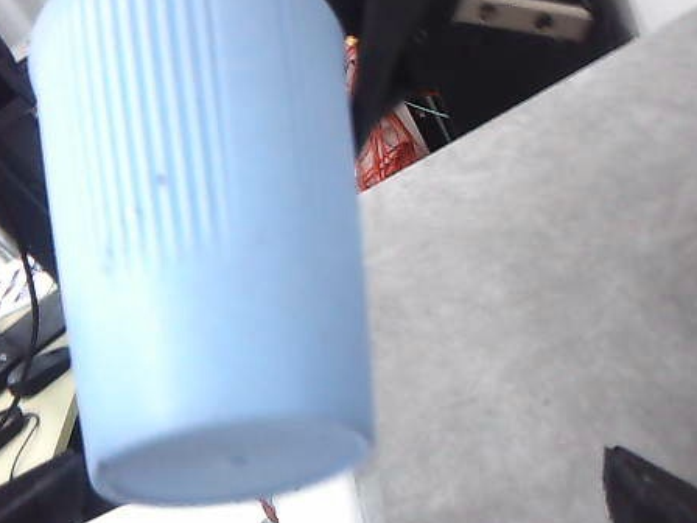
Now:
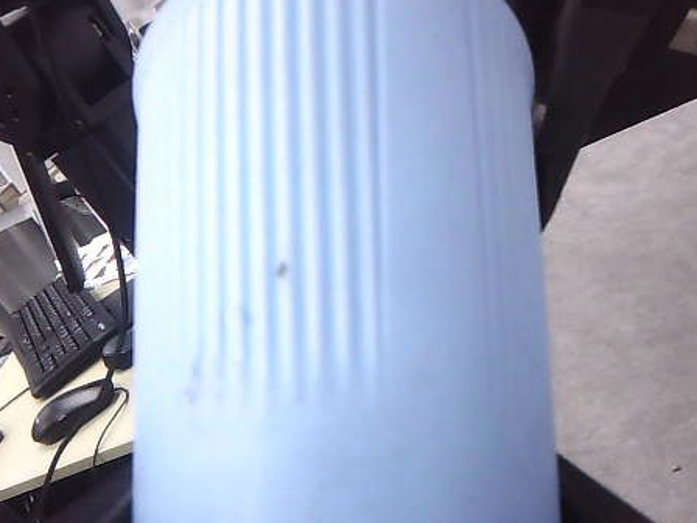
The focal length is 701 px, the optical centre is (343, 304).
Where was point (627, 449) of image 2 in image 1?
[505, 392]
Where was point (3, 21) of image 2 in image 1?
out of view
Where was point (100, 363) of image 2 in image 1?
[6, 393]
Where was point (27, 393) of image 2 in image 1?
out of view
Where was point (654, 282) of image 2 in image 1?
[518, 251]
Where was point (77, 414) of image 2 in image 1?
out of view
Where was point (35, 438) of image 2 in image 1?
out of view
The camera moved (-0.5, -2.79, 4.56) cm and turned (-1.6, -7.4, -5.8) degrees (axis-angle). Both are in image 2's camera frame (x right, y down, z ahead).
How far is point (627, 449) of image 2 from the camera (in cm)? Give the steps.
Match in image 1: (505, 392)
Lens distortion: small
With the camera's turn undone = (505, 392) rotated by (1.6, 7.4, 5.8) degrees = (594, 396)
Parallax in y = 396 - 449 = -53 px
Pixels from centre = 396 - 304 = 92 px
Depth = (focal length * move down - pixels from centre * move ahead) / parallax = (701 * (-2.79) - 92 * 4.56) / (-53) = (-1955.79 - 419.52) / (-53) = -2375.31 / (-53) = 44.8 cm
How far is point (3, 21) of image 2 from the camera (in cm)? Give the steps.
Match in image 1: out of view, so can't triangulate
Depth by eye ≈ 38.0 cm
